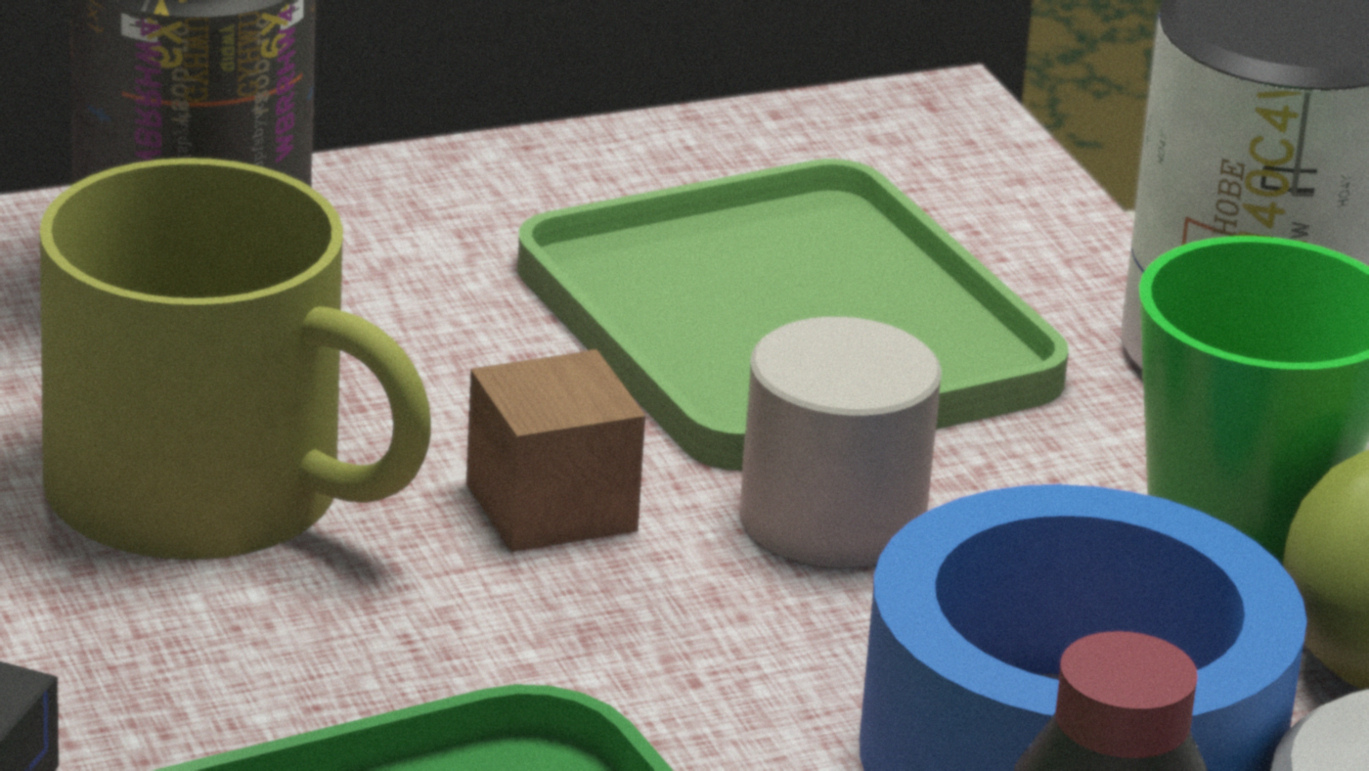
The range from the camera to pixel column 525, row 761 is 1.17 m.
Of pixel column 1059, row 152 and the cube at column 554, row 450, the camera is closer to the cube at column 554, row 450.
The range from the camera to the tray at column 766, row 270 is 1.39 m.
Ranking pixel column 1109, row 286 and pixel column 439, row 759 by depth, the farther comes out as pixel column 1109, row 286.
The segment joining the tray at column 766, row 270 and the mug at column 205, row 378 has a length of 0.23 m.
The mug at column 205, row 378 is at a depth of 1.22 m.
